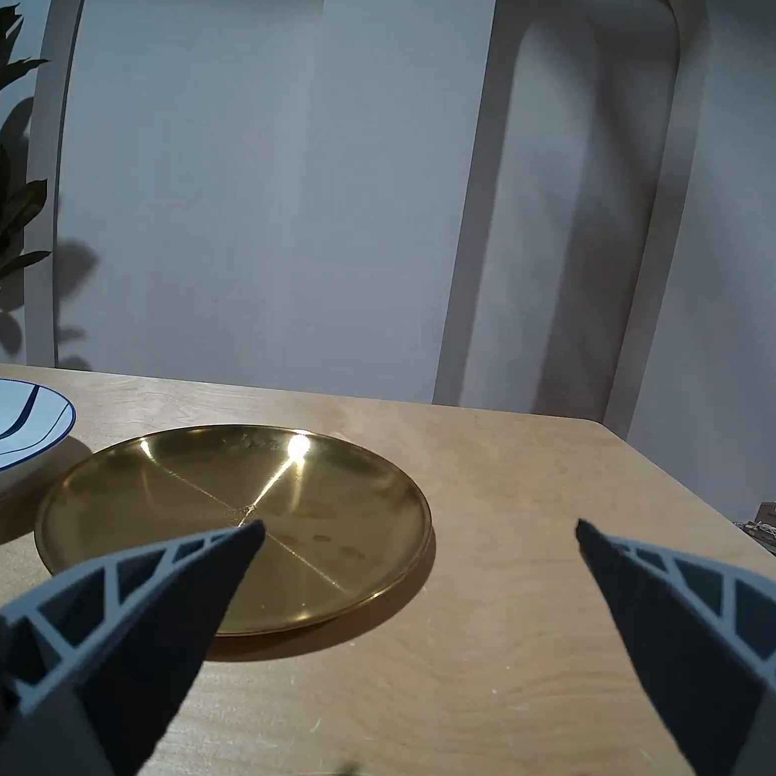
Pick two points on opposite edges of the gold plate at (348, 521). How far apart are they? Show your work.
Real size ≈ 21.6 cm
Opposite edges: (35, 530), (431, 530)
Size in the image = 431 - 35 = 396 px
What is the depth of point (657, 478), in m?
0.464
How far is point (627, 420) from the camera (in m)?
1.874
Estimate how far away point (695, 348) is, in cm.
180.6
